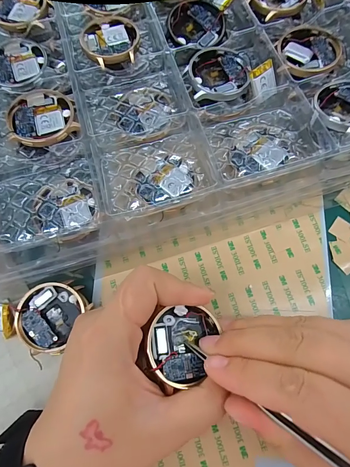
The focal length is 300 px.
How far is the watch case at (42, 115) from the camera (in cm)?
21.0
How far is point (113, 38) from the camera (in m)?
0.226
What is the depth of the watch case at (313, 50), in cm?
22.0
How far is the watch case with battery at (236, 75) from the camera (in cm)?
21.2
